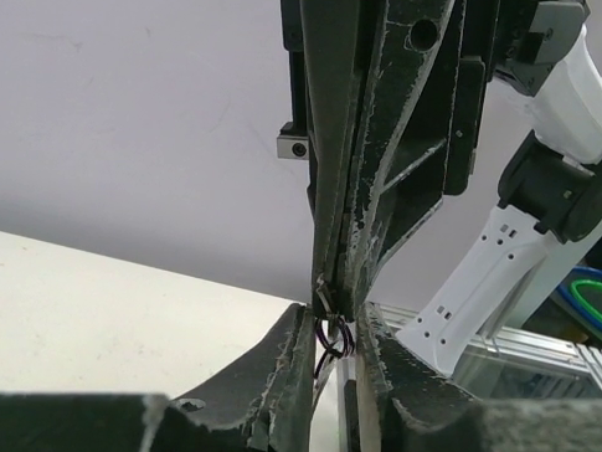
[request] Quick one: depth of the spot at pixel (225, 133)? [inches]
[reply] 28.5
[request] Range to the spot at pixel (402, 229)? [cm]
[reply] 16.4
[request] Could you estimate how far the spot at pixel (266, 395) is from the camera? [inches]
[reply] 3.0
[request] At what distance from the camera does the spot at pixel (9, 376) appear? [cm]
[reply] 53.5
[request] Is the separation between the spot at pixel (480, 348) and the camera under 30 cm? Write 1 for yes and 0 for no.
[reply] 0
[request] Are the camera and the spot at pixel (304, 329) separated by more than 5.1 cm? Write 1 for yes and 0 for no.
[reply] 1
